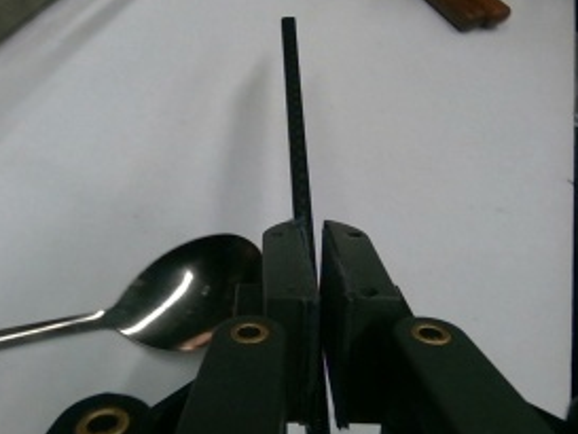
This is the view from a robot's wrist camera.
The spoon @ (x=183, y=295) appears at a camera distance of 14.0 centimetres.
From the viewpoint of this photo, the spot at pixel (x=159, y=331) is 14.2 centimetres away.
The spot at pixel (x=1, y=269) is at a depth of 15.0 centimetres.
